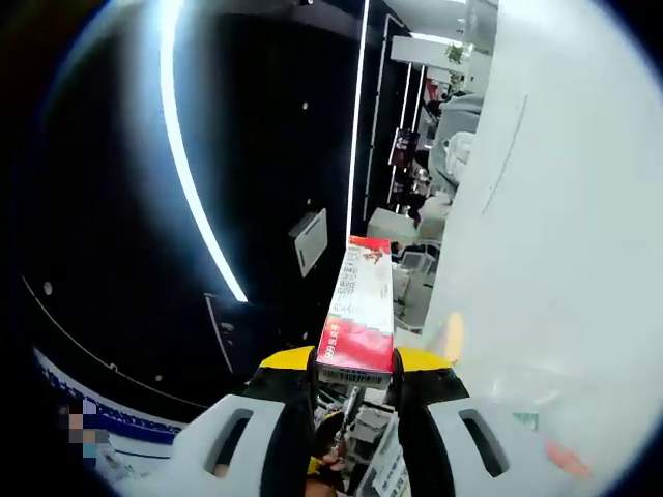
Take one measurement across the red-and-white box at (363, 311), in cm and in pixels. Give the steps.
Physical span ~ 3.9 cm
Edge pixels: (329, 308), (391, 314)
Span in pixels = sqrt((391 - 329)**2 + (314 - 308)**2) = 62 px
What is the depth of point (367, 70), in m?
3.381
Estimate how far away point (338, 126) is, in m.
3.265
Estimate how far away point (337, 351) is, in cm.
10.7
